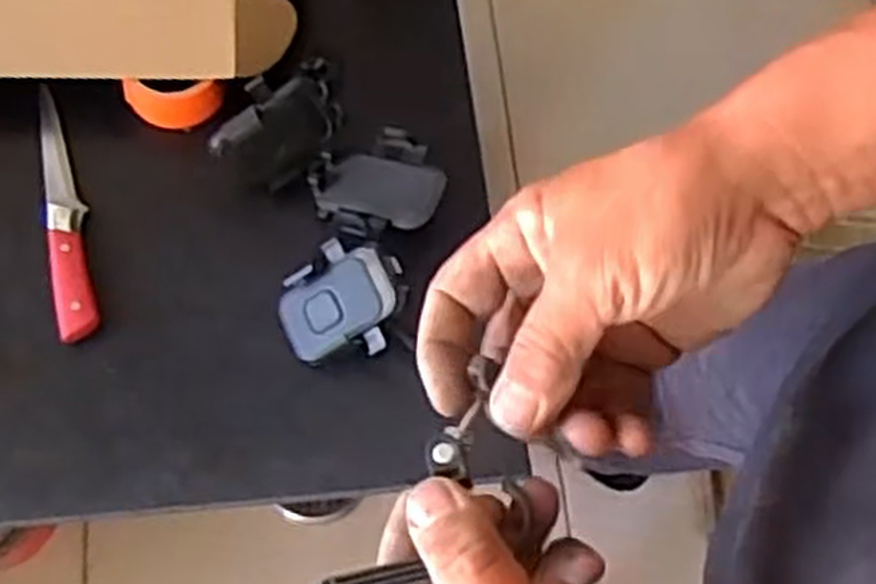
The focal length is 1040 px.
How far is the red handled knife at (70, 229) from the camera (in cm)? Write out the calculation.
Opposite edges: (48, 88), (80, 343)
True size parallel to the image plane ≈ 21.8 cm
Apparent size = √((80 − 48)² + (343 − 88)²) = 257 px
Depth = focal length × true size ÷ apparent size = 1040 × 21.8 ÷ 257 = 88.2 cm
